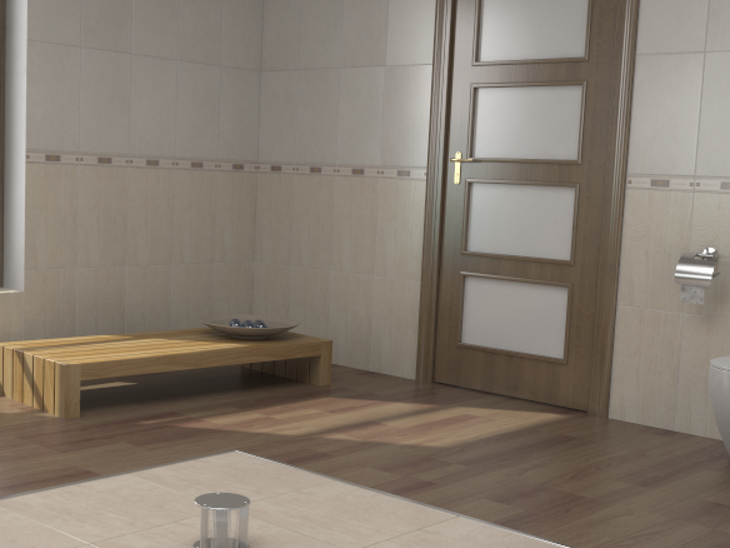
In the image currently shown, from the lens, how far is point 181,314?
19.6ft

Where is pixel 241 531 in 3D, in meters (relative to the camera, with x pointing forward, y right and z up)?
(2.94, -0.33, -0.69)

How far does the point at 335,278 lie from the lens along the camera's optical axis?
5.95 meters

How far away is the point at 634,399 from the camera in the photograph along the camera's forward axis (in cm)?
484

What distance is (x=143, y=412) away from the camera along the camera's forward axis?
15.0 feet

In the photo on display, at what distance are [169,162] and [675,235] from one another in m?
2.61

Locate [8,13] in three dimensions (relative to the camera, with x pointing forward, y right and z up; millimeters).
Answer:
(5202, -1685, 1230)

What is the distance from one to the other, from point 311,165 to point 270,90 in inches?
20.9

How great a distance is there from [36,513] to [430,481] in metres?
1.31

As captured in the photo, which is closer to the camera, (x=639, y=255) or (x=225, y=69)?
(x=639, y=255)

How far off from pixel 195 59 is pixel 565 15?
6.51 feet

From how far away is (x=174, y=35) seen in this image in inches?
227

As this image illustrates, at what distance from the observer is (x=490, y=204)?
5328 mm

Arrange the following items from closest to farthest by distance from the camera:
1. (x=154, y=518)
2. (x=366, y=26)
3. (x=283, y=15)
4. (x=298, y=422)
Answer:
(x=154, y=518) → (x=298, y=422) → (x=366, y=26) → (x=283, y=15)

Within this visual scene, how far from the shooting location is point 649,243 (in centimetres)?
477

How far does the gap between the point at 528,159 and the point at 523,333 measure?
31.8 inches

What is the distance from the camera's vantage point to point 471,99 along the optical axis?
5353mm

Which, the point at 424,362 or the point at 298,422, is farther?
the point at 424,362

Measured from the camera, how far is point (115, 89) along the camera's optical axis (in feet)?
18.1

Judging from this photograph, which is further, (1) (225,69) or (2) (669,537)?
(1) (225,69)

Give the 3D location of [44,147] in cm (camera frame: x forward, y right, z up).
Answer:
(523, -152, 60)

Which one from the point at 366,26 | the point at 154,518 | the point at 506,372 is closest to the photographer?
the point at 154,518

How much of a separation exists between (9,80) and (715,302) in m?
3.34
